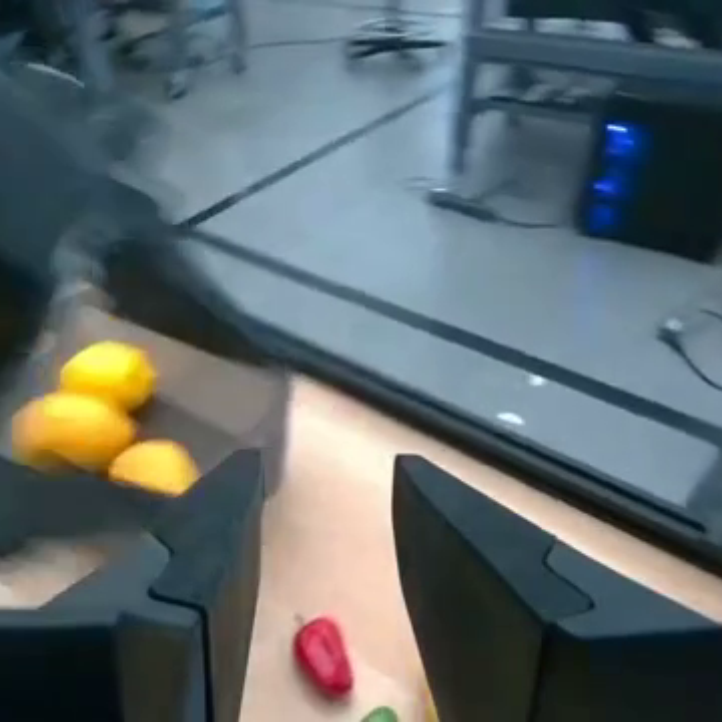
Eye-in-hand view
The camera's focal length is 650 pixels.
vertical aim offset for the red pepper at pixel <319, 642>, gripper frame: 19 cm down
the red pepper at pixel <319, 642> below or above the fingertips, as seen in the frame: below
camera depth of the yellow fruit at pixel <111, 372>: 46 cm
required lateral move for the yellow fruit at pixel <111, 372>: left
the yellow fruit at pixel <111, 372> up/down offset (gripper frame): 11 cm down
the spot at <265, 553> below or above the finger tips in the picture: below
